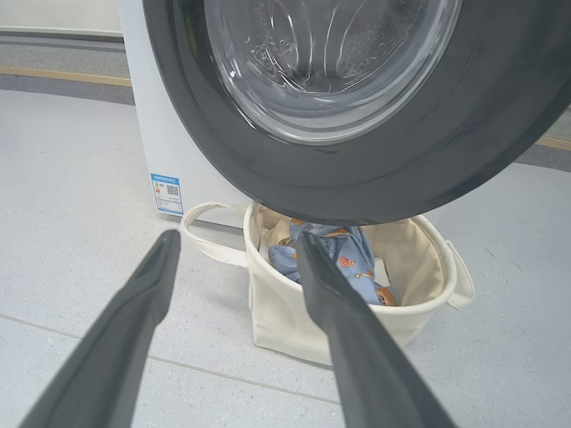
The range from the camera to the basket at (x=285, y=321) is 45.5 centimeters.
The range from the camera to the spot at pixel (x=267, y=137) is 47.1 centimeters.
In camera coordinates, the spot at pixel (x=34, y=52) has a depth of 130.0 centimeters.
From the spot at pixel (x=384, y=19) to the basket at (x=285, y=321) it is 45.2 centimeters.
